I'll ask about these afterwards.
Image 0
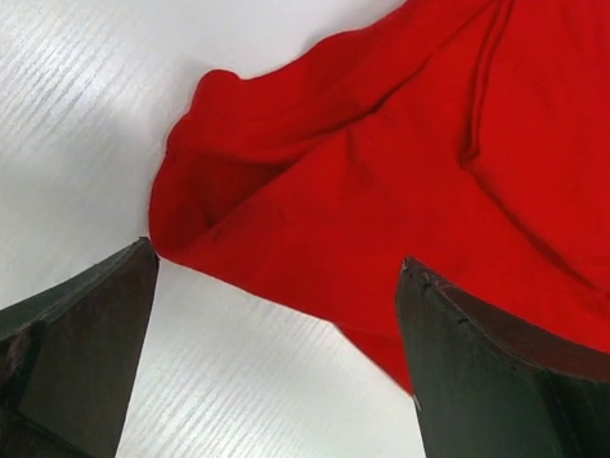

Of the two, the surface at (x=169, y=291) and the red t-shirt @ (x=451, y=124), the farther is the red t-shirt @ (x=451, y=124).
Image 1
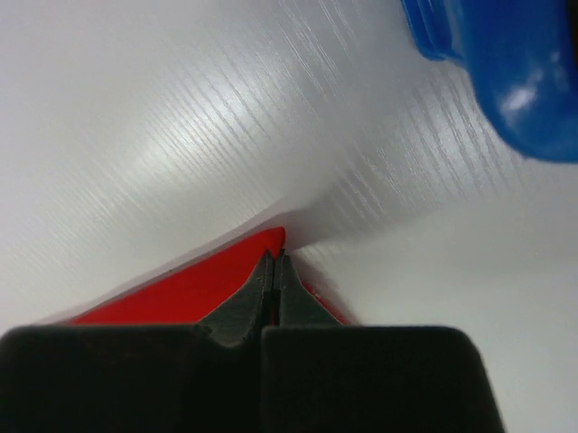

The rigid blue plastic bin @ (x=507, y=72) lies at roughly 4.3cm from the camera.
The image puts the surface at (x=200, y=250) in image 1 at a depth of 16.6cm.
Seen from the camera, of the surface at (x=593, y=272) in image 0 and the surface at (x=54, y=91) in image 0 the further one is the surface at (x=593, y=272) in image 0.
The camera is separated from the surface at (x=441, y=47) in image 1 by 10.1cm.
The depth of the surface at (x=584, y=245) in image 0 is 29.3cm.
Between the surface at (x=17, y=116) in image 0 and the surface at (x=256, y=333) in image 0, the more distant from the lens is the surface at (x=256, y=333) in image 0.
